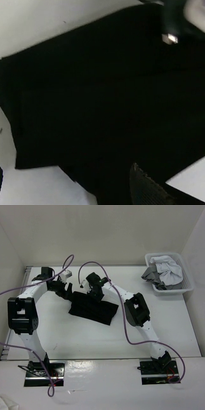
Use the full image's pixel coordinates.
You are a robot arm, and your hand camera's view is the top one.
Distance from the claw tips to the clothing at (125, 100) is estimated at eleven centimetres.
